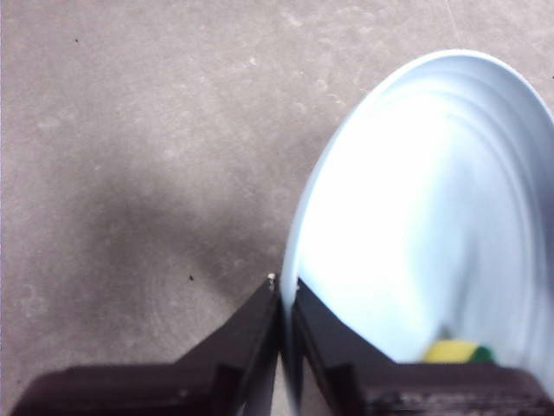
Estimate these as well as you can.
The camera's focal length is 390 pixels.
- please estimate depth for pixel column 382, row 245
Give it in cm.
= 17.4
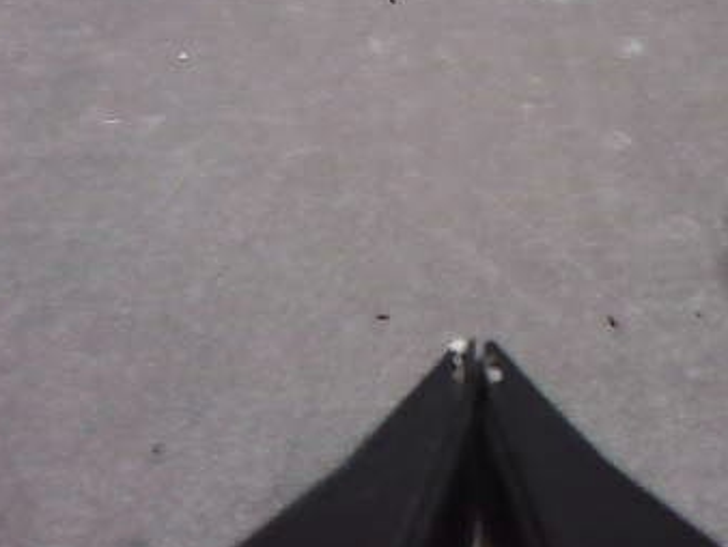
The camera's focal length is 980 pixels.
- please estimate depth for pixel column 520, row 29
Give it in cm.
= 46.9
